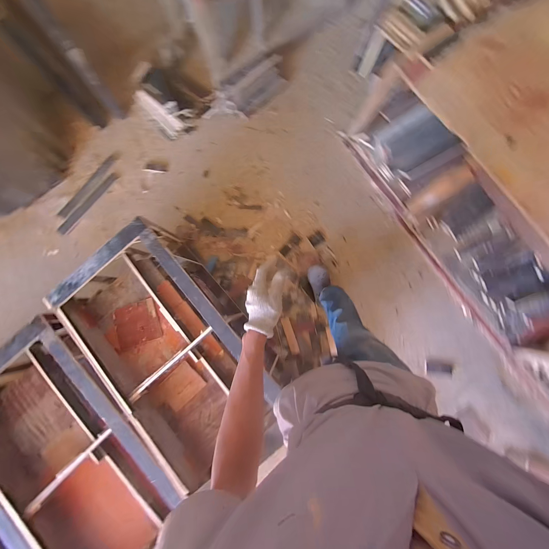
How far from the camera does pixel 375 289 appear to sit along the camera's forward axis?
1.551m

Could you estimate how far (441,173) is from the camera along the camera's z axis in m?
1.360

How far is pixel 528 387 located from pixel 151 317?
7.204ft

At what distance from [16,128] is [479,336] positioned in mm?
3014

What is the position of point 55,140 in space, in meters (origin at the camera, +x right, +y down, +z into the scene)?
(-1.376, -0.843, 1.532)

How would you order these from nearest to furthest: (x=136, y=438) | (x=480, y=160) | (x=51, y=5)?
1. (x=480, y=160)
2. (x=136, y=438)
3. (x=51, y=5)

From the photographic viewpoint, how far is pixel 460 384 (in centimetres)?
146.5

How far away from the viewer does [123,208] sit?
164.1 centimetres

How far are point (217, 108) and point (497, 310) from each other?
2.180m

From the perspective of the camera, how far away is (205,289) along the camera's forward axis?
1.493m

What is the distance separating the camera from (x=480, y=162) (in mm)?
956

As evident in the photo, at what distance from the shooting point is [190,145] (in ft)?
5.543

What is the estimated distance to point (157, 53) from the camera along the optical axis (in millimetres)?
1644

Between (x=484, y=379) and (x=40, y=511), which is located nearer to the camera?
(x=40, y=511)

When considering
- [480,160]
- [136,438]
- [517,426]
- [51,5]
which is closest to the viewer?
[480,160]

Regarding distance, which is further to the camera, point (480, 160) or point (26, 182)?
point (26, 182)

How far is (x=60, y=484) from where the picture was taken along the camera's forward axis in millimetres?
1097

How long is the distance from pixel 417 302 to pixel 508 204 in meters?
0.743

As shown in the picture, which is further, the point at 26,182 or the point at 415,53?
the point at 26,182

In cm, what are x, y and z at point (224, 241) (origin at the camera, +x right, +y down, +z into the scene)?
(-32.9, -21.8, 160.7)

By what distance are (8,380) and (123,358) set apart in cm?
55.0

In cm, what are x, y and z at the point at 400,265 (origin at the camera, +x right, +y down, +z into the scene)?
(80.2, -5.9, 155.8)

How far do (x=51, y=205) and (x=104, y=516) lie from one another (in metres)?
1.807
